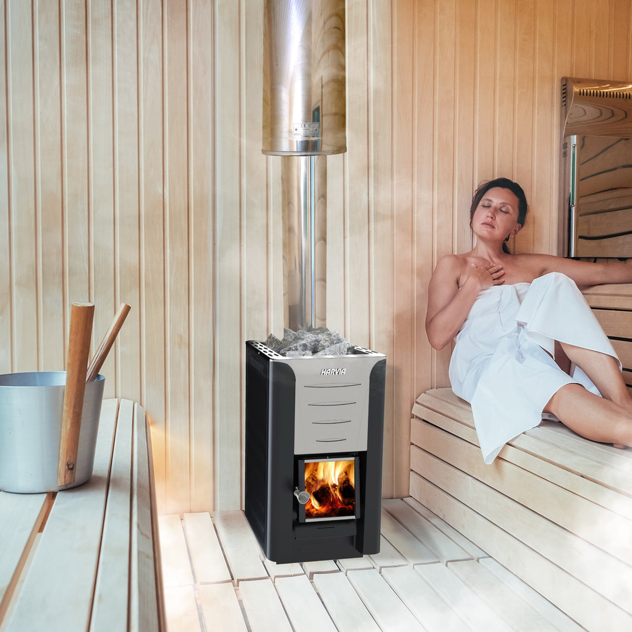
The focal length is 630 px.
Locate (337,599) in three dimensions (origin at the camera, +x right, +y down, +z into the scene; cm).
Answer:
(6, 72, 161)

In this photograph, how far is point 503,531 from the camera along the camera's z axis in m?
1.80

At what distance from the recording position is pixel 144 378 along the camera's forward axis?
215 centimetres

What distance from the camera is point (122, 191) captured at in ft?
6.91

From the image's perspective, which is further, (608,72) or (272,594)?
(608,72)

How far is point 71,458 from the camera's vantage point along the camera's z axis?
0.99 metres

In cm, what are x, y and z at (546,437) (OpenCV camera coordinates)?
(61, 32, 168)

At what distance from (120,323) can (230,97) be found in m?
1.32

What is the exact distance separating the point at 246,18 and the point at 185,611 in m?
1.86

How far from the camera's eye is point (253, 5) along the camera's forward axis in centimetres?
218

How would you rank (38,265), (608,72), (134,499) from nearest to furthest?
(134,499) < (38,265) < (608,72)

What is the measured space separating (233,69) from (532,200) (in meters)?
1.22

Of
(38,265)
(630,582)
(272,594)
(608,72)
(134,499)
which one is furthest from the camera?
(608,72)

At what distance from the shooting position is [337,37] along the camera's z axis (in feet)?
6.34

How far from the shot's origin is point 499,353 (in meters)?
2.03

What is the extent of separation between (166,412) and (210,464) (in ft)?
0.80

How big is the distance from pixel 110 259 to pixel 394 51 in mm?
1257

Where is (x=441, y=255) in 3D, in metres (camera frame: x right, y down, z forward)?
(0.47, -0.23, 2.39)

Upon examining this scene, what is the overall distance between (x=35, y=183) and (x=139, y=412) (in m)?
0.81

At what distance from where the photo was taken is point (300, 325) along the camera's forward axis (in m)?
2.04

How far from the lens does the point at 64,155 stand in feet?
6.75

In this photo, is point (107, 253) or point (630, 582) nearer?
point (630, 582)
